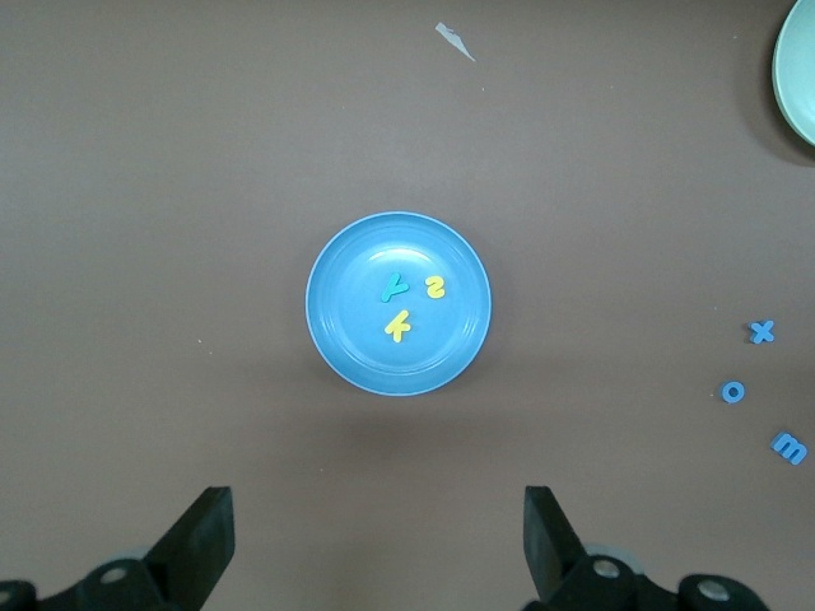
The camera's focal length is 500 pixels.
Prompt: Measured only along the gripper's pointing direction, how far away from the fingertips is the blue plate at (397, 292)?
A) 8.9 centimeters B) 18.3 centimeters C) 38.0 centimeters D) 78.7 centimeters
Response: C

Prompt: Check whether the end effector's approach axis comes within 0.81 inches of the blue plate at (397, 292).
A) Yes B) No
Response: B

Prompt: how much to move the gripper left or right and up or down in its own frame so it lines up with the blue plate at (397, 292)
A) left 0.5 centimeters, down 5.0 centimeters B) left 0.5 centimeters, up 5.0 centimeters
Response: B

